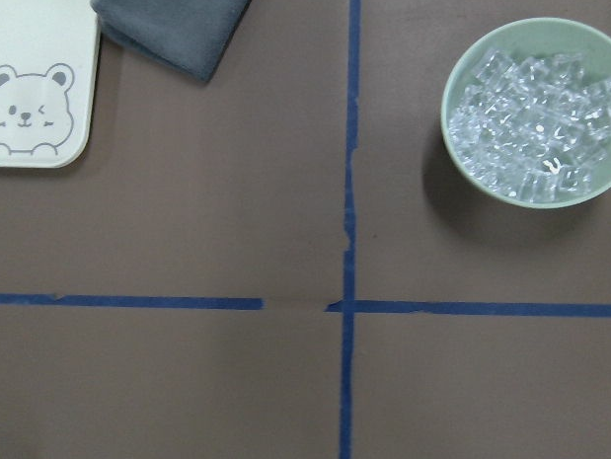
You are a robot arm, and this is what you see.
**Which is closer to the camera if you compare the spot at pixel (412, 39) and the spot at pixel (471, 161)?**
The spot at pixel (471, 161).

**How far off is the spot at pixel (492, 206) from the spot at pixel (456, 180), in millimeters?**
35 mm.

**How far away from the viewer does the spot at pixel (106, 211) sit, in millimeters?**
420 mm.

